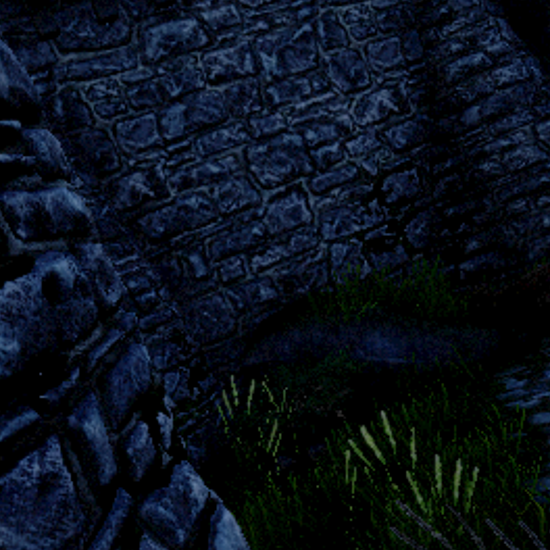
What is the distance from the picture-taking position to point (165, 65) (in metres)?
11.2

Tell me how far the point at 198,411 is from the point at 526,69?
8535mm

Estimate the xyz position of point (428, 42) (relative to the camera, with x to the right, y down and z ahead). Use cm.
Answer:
(251, -406, 1353)

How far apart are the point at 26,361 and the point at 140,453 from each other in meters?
1.16

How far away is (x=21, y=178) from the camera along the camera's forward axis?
10.7 feet

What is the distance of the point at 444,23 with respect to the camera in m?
13.5

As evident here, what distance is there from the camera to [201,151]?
11.3m

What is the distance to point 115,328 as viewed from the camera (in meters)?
3.82

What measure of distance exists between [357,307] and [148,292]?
11.5 ft

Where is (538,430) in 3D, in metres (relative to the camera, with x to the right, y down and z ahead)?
(2.45, 1.56, 7.03)

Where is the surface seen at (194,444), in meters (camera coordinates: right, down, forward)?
(-1.13, 2.32, 8.82)

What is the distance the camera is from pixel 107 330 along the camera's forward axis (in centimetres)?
364

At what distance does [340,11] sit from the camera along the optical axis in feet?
42.3

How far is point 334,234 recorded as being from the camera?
12354 mm

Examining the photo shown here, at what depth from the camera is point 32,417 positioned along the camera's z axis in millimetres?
2367

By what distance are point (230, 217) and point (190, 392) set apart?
3.52m

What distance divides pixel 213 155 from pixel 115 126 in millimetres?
1709
